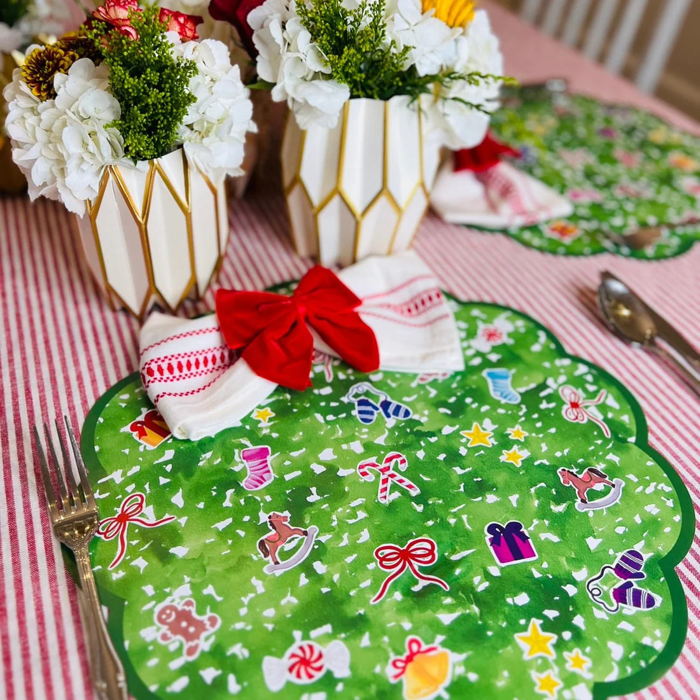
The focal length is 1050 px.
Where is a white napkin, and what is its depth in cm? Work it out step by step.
Pixel: (237, 389)
Edges: (145, 386), (447, 305)
Size in the image = sqrt((447 - 145)^2 + (386 - 305)^2) = 313 px
Actual size ≈ 25.1 cm
Distance = focal length * actual size / size in the image = 1050 * 25.1 / 313 = 84.2 cm
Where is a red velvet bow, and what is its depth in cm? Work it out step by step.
Pixel: (289, 328)
Edges: (219, 324), (373, 333)
Size in the image = sqrt((373 - 219)^2 + (333 - 324)^2) = 154 px
Actual size ≈ 12.3 cm
Distance = focal length * actual size / size in the image = 1050 * 12.3 / 154 = 83.9 cm
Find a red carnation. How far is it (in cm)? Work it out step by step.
Pixel: (181, 23)
Edges: (160, 13), (198, 36)
Size in the image = sqrt((198 - 160)^2 + (36 - 13)^2) = 44 px
Actual size ≈ 3.4 cm
Distance = focal length * actual size / size in the image = 1050 * 3.4 / 44 = 81.1 cm
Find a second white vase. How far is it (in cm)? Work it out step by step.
Pixel: (359, 181)
Edges: (305, 254), (417, 100)
Size in the image = sqrt((417 - 305)^2 + (254 - 100)^2) = 190 px
Actual size ≈ 16.6 cm
Distance = focal length * actual size / size in the image = 1050 * 16.6 / 190 = 91.7 cm
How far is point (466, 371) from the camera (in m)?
0.880
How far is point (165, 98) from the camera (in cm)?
76.0
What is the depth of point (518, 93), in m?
1.300
